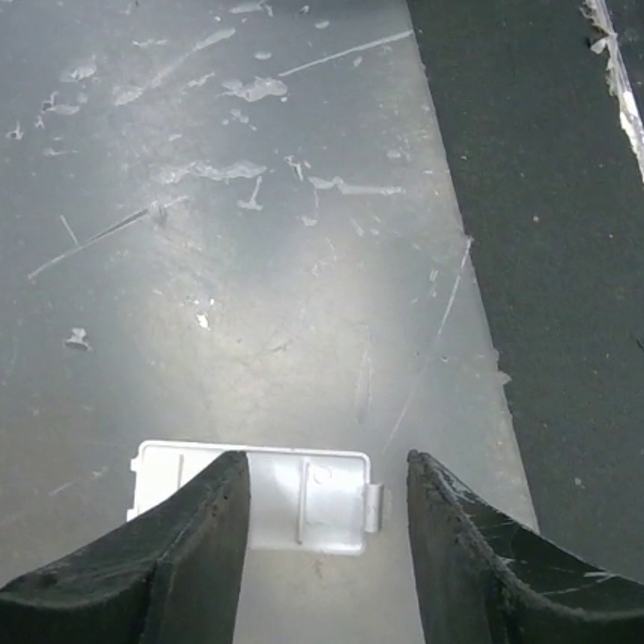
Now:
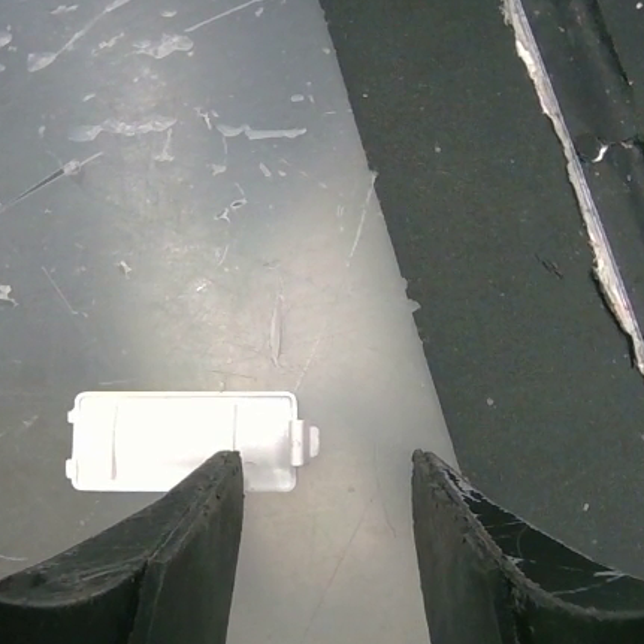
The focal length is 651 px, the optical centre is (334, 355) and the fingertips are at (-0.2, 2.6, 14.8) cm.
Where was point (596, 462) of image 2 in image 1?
out of view
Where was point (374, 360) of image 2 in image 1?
[461, 432]
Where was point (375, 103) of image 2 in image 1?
[474, 166]
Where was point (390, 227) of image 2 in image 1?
[484, 296]
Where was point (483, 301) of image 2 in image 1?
[575, 378]
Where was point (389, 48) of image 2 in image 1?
[490, 110]
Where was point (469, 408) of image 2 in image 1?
[557, 487]
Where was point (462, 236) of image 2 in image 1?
[556, 310]
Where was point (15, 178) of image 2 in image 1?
[94, 216]
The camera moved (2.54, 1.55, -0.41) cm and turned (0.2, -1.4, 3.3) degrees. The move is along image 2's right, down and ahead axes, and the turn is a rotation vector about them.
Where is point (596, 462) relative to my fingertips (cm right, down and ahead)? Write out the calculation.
In image 1: out of view, so can't triangulate
Estimated depth ≈ 15.1 cm
Right of the camera = (x − centre x) × depth ÷ focal length = (596 − 334) × 15.1 ÷ 651 = 6.1 cm
Down from the camera = (y − centre y) × depth ÷ focal length = (462 − 355) × 15.1 ÷ 651 = 2.5 cm
From the fingertips = (right, down, depth) − fingertips = (6.1, 2.5, 15.1) − (-0.2, 2.6, 14.8) = (6.3, -0.1, 0.3) cm
Between the fingers? no
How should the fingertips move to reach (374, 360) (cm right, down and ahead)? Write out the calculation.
In image 1: (461, 432)
Lens distortion: small
Corrected for the turn = (461, 432) rotated by (-0.2, 1.4, -3.3) degrees = (482, 427)
Shift in x = 482 − 374 = 108 px
Pixels from centre = 482 − 334 = 148 px
Depth = (focal length × move right − pixels from centre × move ahead) ÷ shift = (651 × 2.54 − 148 × (-0.41)) ÷ 108 = (1653.54 − (-60.68)) ÷ 108 = 1714.22 ÷ 108 = 15.9 cm
Right of the camera = (x − centre x) × depth ÷ focal length = (374 − 334) × 15.9 ÷ 651 = 1.0 cm
Down from the camera = (y − centre y) × depth ÷ focal length = (360 − 355) × 15.9 ÷ 651 = 0.1 cm
From the fingertips = (right, down, depth) − fingertips = (1.0, 0.1, 15.9) − (-0.2, 2.6, 14.8) = (1.2, -2.5, 1.1) cm
Between the fingers? no
